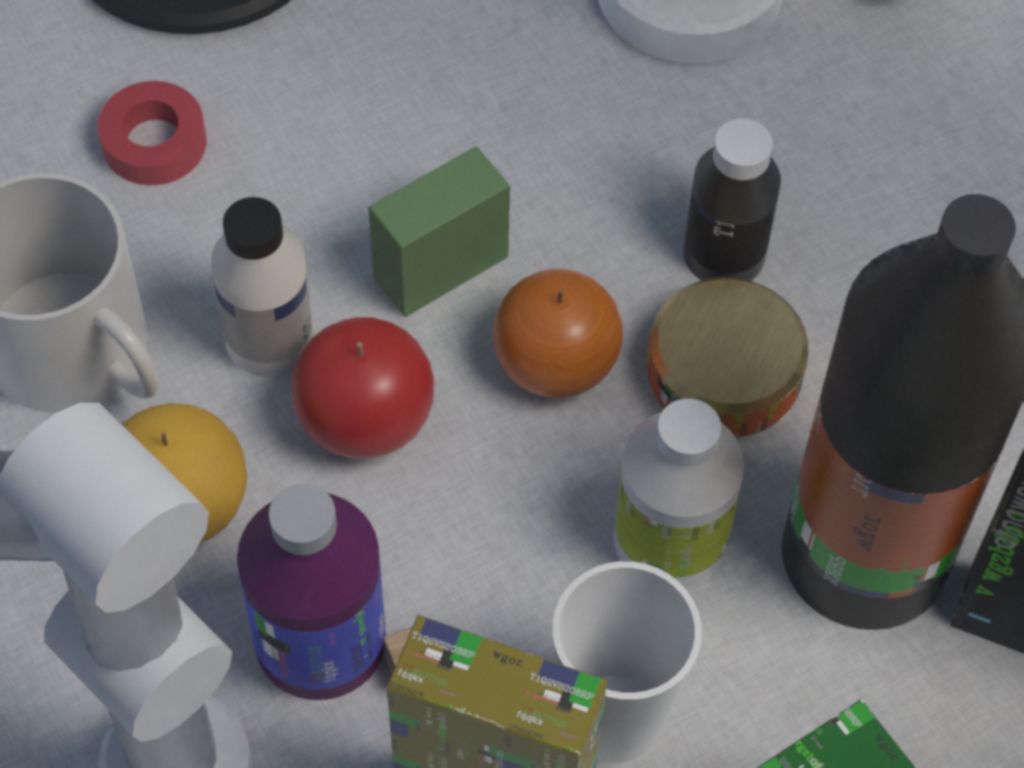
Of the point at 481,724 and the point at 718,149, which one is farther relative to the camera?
the point at 718,149

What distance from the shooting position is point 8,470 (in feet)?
2.842

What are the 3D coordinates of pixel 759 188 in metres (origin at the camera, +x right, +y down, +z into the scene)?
(0.131, -0.103, 1.214)

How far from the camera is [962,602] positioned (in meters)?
1.157

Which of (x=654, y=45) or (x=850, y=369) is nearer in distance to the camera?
(x=850, y=369)

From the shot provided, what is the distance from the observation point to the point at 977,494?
3.531 ft

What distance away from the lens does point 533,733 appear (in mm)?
967

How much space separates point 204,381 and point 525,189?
8.52 inches

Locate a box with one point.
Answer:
(440,231)

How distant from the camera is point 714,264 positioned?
1.266 meters

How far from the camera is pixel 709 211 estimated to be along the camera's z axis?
4.028 feet

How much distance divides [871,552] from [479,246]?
0.954 ft

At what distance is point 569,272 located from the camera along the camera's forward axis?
1.220 metres

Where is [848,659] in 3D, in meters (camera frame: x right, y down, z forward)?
(0.172, 0.141, 1.175)

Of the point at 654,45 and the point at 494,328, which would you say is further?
the point at 654,45

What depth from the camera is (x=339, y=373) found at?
46.30 inches

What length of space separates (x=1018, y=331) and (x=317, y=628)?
352 millimetres
